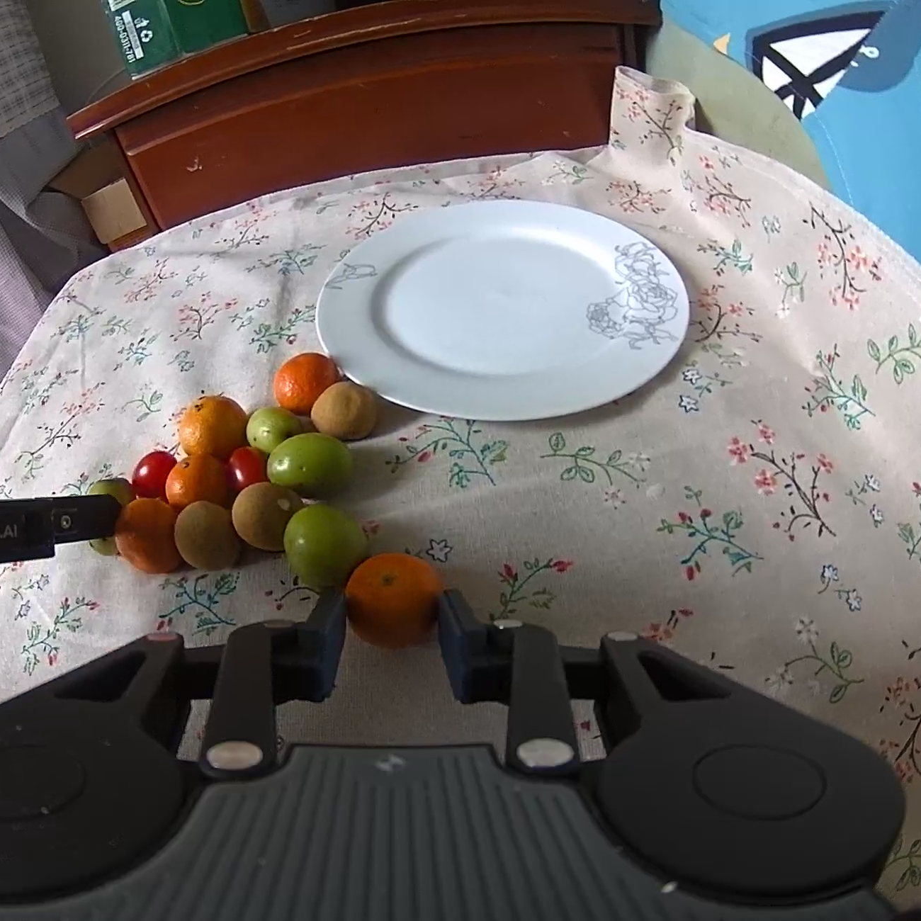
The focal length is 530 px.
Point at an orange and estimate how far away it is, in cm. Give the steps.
Position in the image: (394, 599)
Opposite edges: (378, 646), (403, 553)
Span in pixels = sqrt((403 - 378)^2 + (646 - 553)^2) = 96 px
Real span ≈ 2.7 cm
Distance = focal length * real span / span in pixels = 530 * 2.7 / 96 = 14.9 cm
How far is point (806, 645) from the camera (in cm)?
13.2
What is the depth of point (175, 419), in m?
0.274
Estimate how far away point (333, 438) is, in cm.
21.3
